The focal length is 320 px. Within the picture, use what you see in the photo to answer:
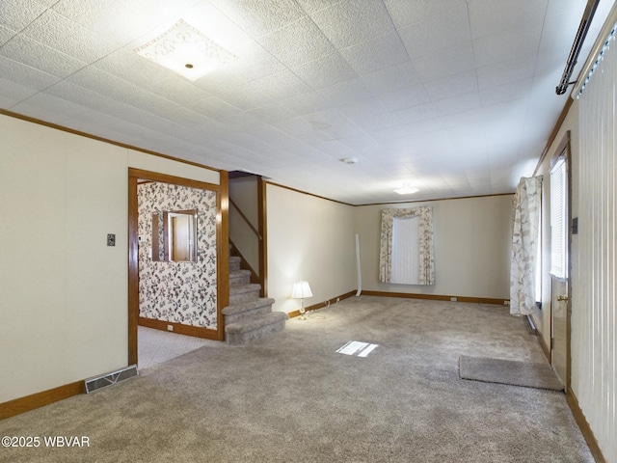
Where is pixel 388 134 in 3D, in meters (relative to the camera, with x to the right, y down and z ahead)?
(0.79, -0.95, 3.18)

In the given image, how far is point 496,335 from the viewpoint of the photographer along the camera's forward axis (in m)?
4.74

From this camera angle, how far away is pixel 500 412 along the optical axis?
100 inches

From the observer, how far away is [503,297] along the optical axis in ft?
23.1

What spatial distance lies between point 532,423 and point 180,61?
3.39m

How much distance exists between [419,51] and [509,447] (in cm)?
253

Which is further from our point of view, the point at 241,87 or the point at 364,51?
the point at 241,87

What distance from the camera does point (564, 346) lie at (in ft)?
9.14

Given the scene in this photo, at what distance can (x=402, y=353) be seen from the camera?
13.0 ft

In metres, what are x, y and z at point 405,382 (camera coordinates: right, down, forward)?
(0.93, 1.45, 3.12)

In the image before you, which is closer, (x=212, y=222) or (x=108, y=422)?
(x=108, y=422)

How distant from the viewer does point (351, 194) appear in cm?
693

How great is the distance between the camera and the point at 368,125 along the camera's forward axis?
2949 mm

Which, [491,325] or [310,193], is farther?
[310,193]

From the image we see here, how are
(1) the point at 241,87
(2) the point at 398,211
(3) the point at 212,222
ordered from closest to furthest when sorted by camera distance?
(1) the point at 241,87, (3) the point at 212,222, (2) the point at 398,211

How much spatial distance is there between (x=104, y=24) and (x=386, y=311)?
6189 mm

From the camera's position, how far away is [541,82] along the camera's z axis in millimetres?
2219

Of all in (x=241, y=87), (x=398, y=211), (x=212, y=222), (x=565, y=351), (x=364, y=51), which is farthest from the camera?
(x=398, y=211)

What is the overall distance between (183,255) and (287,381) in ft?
9.59

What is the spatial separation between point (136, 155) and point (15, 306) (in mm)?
1780

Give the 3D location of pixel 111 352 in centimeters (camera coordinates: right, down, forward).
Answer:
(-199, 122, 326)

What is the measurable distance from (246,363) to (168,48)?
3162mm

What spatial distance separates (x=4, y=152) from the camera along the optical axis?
8.43 ft
